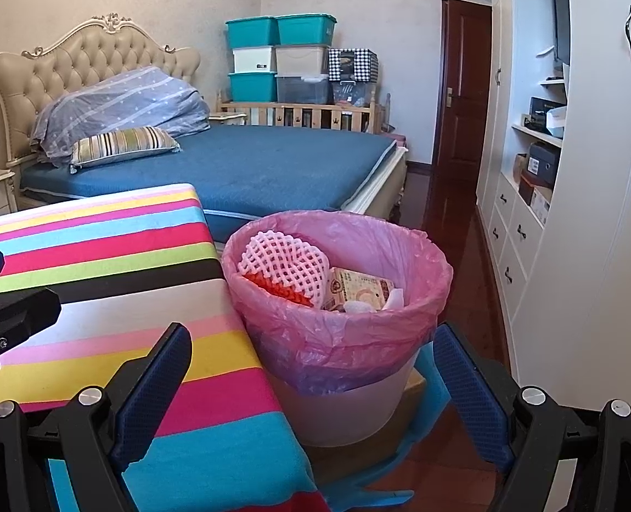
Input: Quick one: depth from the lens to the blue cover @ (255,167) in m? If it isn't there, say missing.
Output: 1.255 metres
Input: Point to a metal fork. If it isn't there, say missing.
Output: missing
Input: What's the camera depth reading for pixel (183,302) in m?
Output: 0.304 metres
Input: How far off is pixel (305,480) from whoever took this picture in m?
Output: 0.180 metres
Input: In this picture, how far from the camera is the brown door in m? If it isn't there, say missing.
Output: 3.144 metres
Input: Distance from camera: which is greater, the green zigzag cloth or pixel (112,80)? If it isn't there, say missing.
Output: missing
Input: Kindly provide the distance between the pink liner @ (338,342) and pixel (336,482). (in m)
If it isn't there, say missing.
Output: 0.404 metres
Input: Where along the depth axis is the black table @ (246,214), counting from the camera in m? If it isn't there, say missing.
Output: missing
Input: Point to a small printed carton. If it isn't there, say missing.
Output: (360,290)
